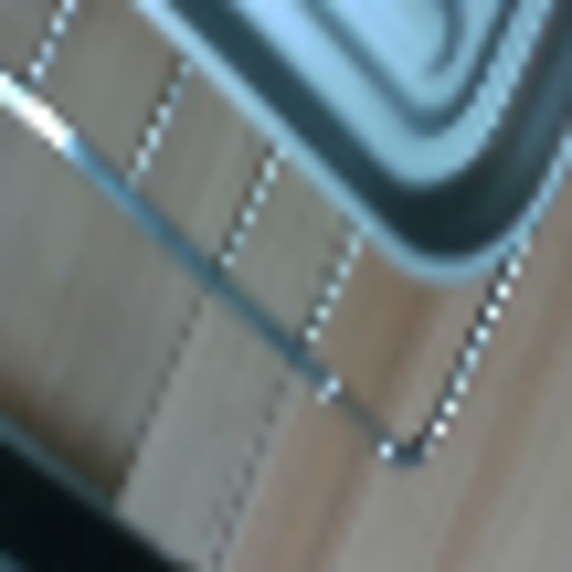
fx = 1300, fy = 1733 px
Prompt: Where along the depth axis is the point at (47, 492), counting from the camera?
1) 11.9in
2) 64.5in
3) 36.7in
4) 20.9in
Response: 1) 11.9in

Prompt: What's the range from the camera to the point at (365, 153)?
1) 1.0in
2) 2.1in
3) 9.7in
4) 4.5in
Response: 3) 9.7in

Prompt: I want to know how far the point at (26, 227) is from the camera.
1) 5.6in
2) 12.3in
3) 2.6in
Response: 2) 12.3in

